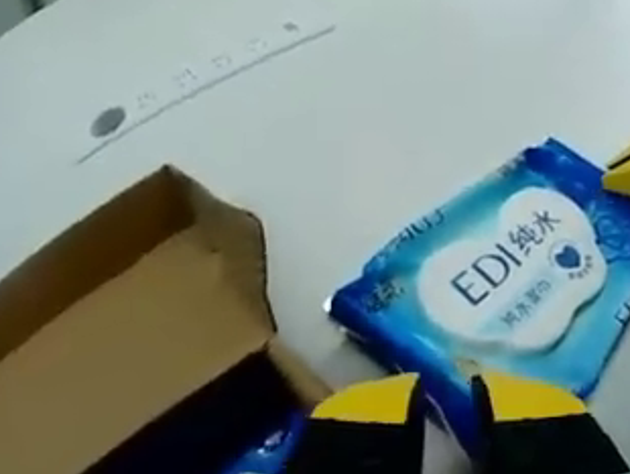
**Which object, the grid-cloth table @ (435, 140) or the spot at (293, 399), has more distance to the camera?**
not in view

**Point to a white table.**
(397, 27)

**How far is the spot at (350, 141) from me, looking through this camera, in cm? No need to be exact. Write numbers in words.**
thirty-one centimetres

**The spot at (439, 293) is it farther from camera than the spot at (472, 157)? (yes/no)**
no

